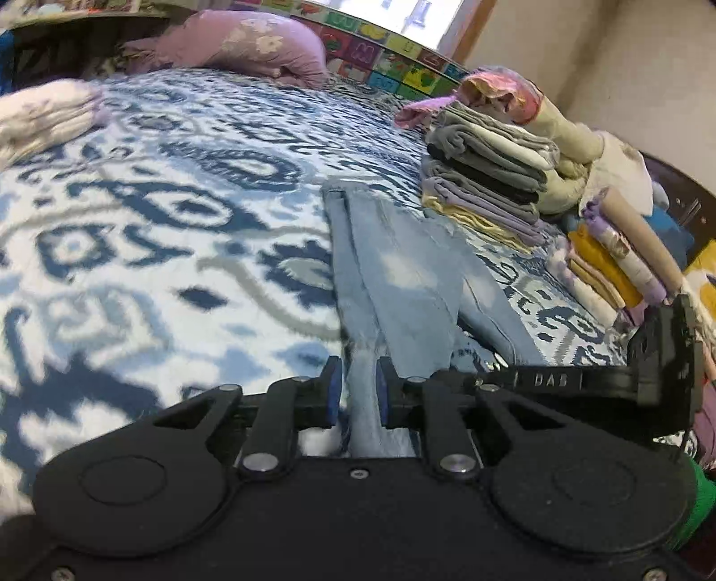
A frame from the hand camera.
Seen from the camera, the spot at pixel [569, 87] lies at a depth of 59.2 in.
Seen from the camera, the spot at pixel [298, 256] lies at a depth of 11.9 in.
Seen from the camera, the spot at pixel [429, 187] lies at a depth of 21.5 in.
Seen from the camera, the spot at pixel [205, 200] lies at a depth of 12.2 in.
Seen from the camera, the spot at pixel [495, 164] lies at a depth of 21.3 in.
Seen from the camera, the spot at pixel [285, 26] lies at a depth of 37.7 in.
